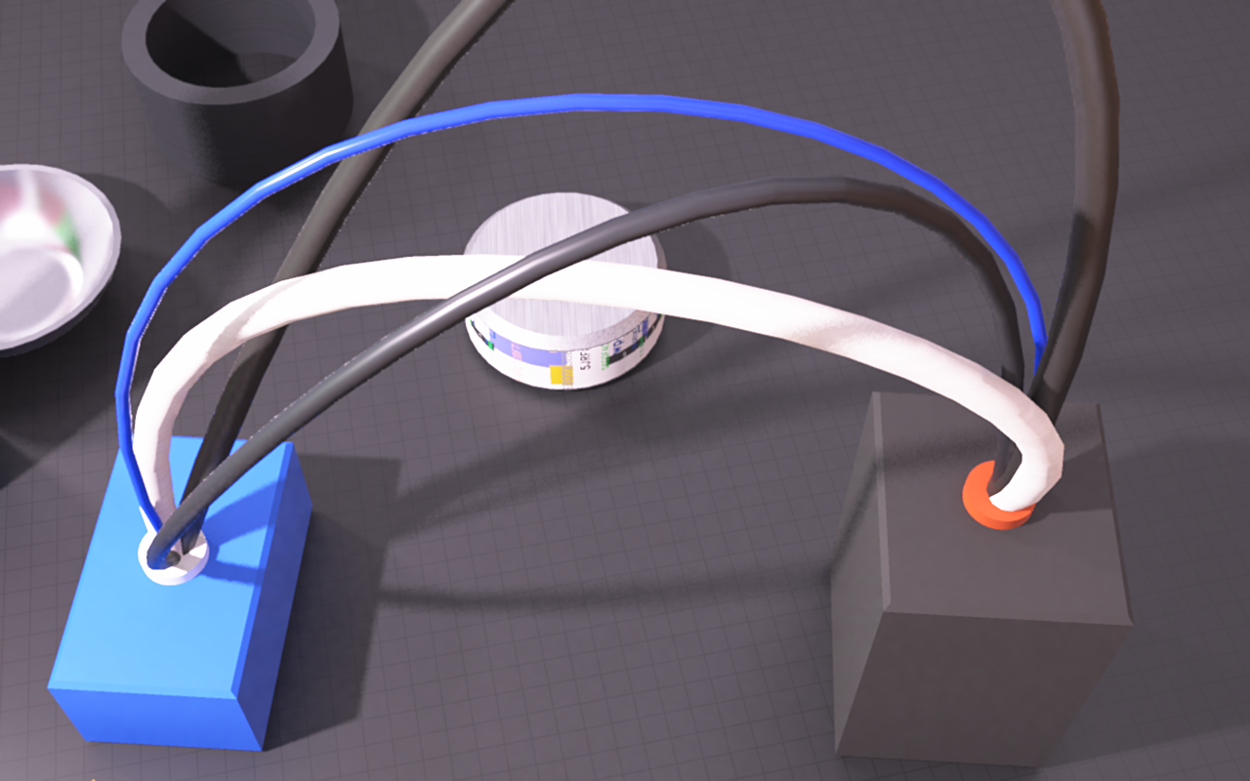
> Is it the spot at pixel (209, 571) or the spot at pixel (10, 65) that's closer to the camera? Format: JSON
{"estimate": "spot at pixel (209, 571)"}
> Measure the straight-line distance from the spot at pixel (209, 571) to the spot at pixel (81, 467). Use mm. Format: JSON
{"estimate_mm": 114}
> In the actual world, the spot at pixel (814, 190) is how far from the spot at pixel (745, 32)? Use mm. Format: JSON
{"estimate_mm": 457}
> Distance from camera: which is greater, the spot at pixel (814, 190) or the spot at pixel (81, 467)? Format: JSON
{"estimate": "spot at pixel (81, 467)"}
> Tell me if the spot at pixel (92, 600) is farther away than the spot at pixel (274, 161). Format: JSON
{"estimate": false}
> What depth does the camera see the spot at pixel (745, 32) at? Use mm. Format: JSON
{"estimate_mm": 749}
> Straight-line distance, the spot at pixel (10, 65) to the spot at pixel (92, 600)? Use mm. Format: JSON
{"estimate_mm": 340}
